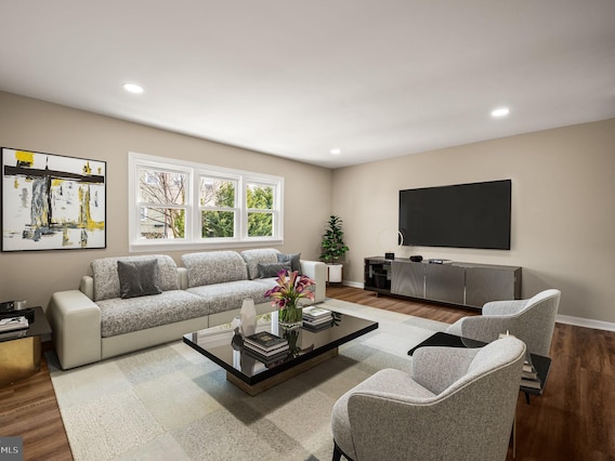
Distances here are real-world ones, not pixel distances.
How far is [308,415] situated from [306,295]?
900mm

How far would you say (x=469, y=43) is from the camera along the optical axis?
7.69 ft

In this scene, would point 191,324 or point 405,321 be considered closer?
point 191,324

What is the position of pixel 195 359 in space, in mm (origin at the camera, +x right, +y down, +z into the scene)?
(-1051, 1208, 2859)

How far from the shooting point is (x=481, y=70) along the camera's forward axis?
9.05 ft

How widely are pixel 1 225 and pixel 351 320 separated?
3637mm

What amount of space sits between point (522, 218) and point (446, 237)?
109cm

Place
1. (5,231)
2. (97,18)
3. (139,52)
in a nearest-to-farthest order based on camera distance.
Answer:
(97,18), (139,52), (5,231)

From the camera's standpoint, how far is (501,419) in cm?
113

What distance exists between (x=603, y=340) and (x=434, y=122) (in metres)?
3.18

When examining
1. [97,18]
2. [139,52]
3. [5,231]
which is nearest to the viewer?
[97,18]

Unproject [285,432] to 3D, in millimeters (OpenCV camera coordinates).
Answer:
(-141, 1244, 1910)

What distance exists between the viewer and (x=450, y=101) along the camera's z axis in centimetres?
341

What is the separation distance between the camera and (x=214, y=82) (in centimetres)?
290

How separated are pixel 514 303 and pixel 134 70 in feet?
12.7

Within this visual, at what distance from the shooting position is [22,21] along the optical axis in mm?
2002

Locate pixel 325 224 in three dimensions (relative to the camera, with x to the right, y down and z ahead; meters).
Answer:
(0.38, -0.13, 6.93)

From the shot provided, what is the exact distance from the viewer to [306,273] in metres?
5.19

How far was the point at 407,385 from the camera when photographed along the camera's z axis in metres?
1.67

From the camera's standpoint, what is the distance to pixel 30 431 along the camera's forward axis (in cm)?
184

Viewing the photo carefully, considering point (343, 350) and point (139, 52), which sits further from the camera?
point (343, 350)

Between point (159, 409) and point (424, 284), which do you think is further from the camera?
point (424, 284)

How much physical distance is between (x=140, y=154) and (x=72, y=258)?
1.53 m
